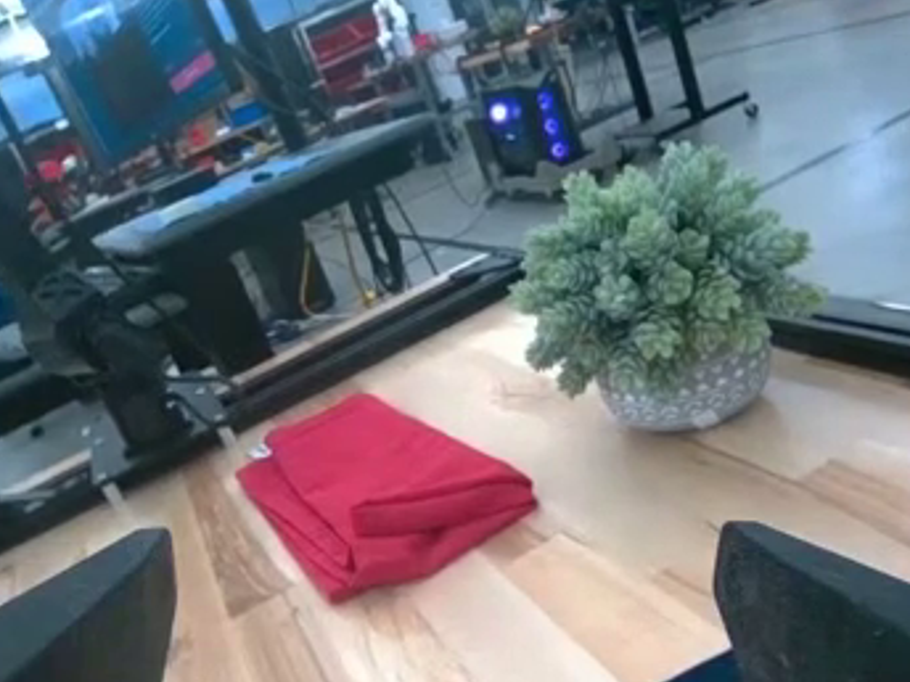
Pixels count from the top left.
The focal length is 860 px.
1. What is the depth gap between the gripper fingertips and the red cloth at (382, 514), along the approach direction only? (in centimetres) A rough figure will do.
About 32 cm.
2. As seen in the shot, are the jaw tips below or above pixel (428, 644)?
Above.
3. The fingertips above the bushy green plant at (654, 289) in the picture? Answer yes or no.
No.
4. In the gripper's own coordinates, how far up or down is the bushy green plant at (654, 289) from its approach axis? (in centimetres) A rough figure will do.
3 cm down.
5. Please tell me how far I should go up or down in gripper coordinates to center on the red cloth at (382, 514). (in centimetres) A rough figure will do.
16 cm down.
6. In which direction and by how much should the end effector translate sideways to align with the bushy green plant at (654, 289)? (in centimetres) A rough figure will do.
12 cm to the right.
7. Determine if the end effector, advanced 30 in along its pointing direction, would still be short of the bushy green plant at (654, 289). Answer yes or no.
No.
